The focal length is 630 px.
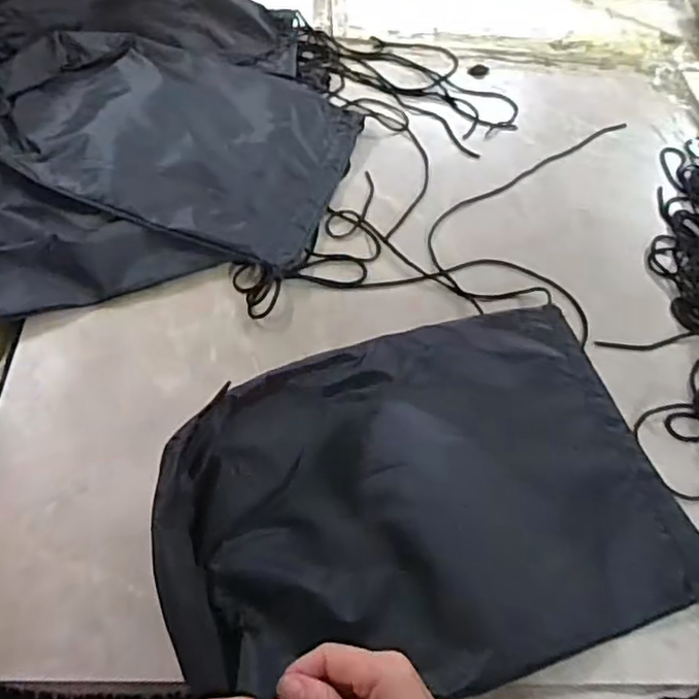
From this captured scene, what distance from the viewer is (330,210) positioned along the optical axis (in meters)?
0.68

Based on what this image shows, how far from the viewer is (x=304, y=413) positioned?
0.52 m

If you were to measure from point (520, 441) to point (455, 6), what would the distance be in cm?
71.5

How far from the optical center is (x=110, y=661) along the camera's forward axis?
17.08 inches

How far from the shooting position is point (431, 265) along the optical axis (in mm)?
656

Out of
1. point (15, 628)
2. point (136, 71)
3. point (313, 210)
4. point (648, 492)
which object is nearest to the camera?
point (15, 628)

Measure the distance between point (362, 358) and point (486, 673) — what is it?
247mm

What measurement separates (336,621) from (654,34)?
954 millimetres

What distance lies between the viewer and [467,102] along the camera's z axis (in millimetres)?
811

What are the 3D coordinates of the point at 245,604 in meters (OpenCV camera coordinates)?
(-0.074, 0.179, 0.454)

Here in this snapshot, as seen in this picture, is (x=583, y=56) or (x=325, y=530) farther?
(x=583, y=56)

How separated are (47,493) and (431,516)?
0.30 meters

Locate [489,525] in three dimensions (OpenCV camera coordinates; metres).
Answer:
(0.109, 0.137, 0.513)

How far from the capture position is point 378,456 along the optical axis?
0.52 m

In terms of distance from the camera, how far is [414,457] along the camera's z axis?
0.53 meters

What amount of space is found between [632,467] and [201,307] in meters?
0.41

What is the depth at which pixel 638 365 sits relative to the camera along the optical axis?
0.62 m

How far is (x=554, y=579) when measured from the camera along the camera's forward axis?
19.68 inches

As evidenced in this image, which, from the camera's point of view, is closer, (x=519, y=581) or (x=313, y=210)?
(x=519, y=581)

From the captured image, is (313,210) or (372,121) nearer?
(313,210)

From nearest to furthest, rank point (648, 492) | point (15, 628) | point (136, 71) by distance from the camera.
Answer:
point (15, 628), point (648, 492), point (136, 71)

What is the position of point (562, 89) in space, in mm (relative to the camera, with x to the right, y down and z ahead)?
(290, -356, 855)

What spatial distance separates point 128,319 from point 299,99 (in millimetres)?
356
